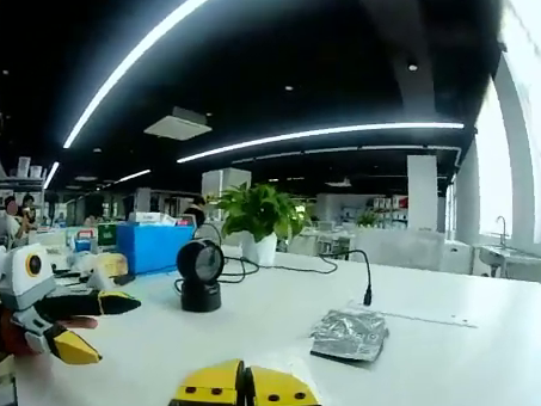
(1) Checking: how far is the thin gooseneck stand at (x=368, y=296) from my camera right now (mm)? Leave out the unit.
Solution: 483
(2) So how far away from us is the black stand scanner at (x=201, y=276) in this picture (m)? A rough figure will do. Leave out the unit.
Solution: 0.44
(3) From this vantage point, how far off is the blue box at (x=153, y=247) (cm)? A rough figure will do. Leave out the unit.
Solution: 69
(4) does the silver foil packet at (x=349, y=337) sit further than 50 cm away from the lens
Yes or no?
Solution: No.
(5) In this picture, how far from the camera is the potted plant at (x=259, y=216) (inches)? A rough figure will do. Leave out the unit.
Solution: 36
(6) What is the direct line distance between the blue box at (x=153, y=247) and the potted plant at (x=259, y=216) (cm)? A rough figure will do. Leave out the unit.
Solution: 40
